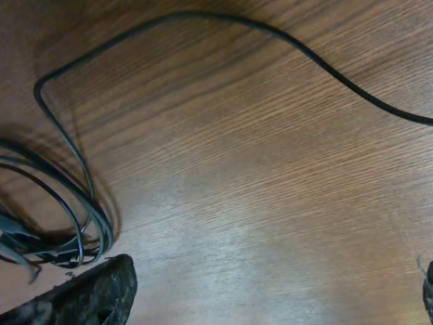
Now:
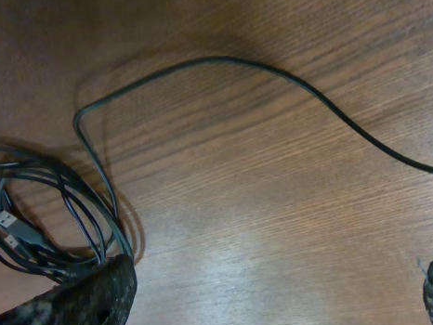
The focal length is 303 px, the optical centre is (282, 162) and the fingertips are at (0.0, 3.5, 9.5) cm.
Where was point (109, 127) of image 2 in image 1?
[78, 92]
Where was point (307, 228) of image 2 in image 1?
[295, 192]
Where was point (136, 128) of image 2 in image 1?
[108, 91]
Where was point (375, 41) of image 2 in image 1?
out of view
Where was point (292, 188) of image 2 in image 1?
[278, 150]
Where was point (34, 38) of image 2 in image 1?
out of view
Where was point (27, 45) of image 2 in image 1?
out of view
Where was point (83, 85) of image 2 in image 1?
[47, 45]
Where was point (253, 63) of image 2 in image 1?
[222, 15]
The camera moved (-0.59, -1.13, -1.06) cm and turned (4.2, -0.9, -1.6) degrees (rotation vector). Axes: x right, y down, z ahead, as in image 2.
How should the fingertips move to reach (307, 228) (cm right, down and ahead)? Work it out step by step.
Same point in image 1: (295, 192)
Lens distortion: small
With the camera's turn undone = (295, 192) rotated by (-4.2, 0.9, 1.6) degrees = (299, 215)
Disparity in y = 215 - 228 = -13 px
Pixels from centre = 215 - 162 = 53 px
Depth = (focal length * move down - pixels from centre * move ahead) / disparity = (303 * (-1.13) - 53 * (-1.06)) / (-13) = (-342.39 - (-56.18)) / (-13) = -286.21 / (-13) = 22.0 cm
Right of the camera = (x - centre x) * depth / focal length = (307 - 282) * 22.0 / 303 = 1.8 cm
Down from the camera = (y - centre y) * depth / focal length = (228 - 162) * 22.0 / 303 = 4.8 cm
From the fingertips = (right, down, depth) - fingertips = (1.8, 4.8, 22.0) - (0.0, 3.5, 9.5) = (1.8, 1.3, 12.5) cm
Between the fingers? no
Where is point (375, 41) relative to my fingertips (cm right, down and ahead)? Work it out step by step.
Same point in image 1: out of view, so can't triangulate
Estimated depth: about 15.7 cm
Right of the camera = (x - centre x) * depth / focal length = (375 - 282) * 15.7 / 303 = 4.8 cm
Down from the camera = (y - centre y) * depth / focal length = (41 - 162) * 15.7 / 303 = -6.3 cm
From the fingertips = (right, down, depth) - fingertips = (4.8, -6.3, 15.7) - (0.0, 3.5, 9.5) = (4.8, -9.8, 6.2) cm
Between the fingers? no
